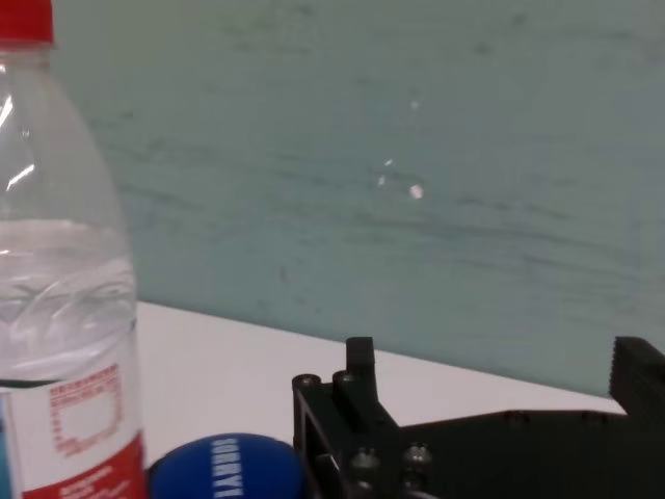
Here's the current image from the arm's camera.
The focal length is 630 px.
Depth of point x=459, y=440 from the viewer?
11.5 centimeters

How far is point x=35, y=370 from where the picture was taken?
16.6 centimeters

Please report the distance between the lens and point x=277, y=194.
48.0 centimeters

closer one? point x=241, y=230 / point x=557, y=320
point x=557, y=320

